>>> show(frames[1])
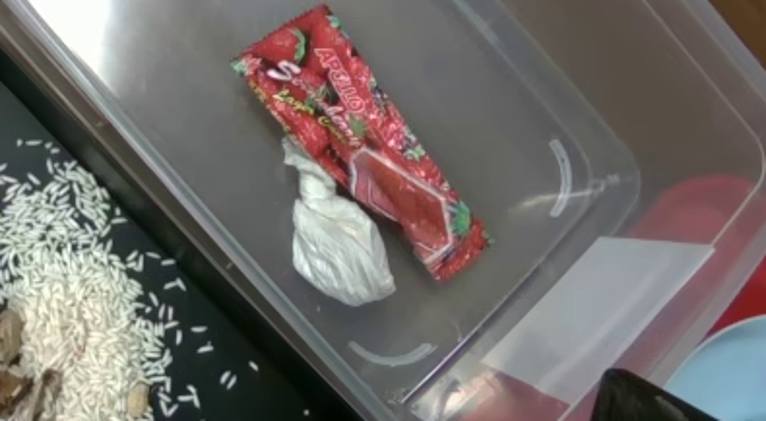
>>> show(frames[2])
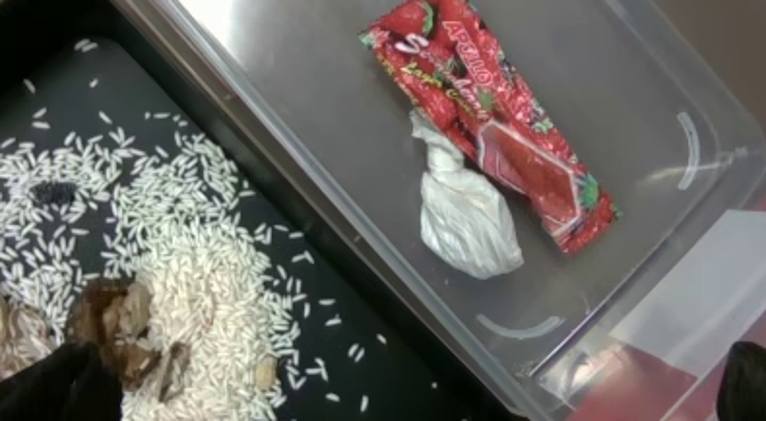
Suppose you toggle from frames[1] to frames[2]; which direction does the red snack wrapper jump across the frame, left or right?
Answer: right
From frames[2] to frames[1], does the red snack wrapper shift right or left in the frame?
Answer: left
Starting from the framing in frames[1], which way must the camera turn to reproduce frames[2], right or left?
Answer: left
